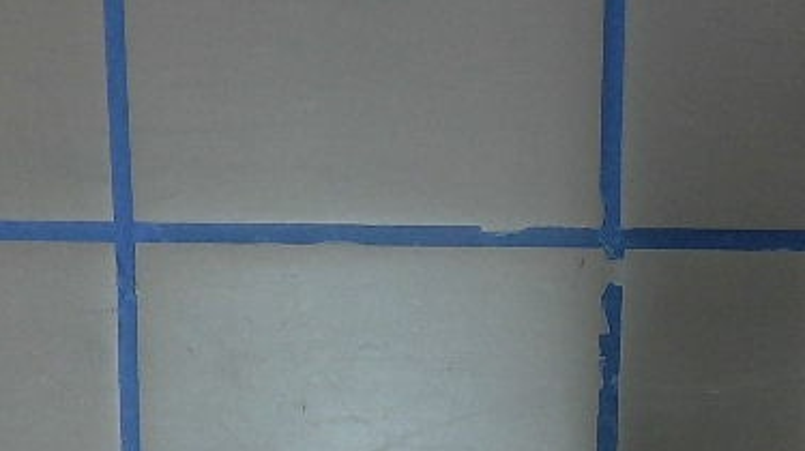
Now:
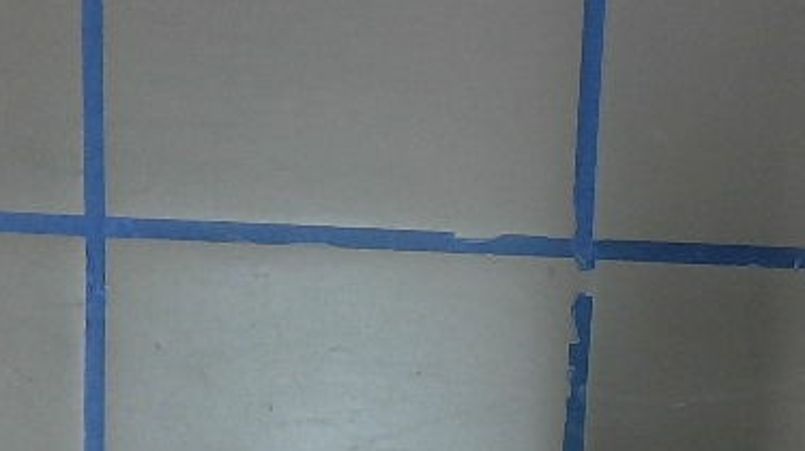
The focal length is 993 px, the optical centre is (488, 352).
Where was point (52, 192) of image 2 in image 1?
[81, 199]
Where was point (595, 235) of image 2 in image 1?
[624, 224]
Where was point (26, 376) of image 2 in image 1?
[62, 384]
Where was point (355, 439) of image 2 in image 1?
[388, 436]
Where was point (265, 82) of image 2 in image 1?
[287, 83]
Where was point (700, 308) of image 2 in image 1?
[732, 294]
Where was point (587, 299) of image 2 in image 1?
[616, 289]
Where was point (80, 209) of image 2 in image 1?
[109, 215]
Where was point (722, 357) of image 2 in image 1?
[755, 343]
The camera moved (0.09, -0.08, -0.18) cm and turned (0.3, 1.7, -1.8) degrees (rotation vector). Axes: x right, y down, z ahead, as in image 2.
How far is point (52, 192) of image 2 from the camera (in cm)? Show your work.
In image 1: (81, 199)
Lens distortion: small
With the camera's turn undone = (81, 199) rotated by (-0.3, -1.7, 1.8) degrees = (52, 189)
Disparity in y = 189 − 192 = -3 px, too small to triangulate
Estimated depth ≈ 48.0 cm
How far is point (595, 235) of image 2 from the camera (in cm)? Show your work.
In image 1: (624, 224)
Lens distortion: small
With the camera's turn undone = (624, 224) rotated by (-0.3, -1.7, 1.8) degrees = (598, 234)
Disparity in x = 598 − 595 = 3 px, too small to triangulate
Estimated depth ≈ 47.6 cm
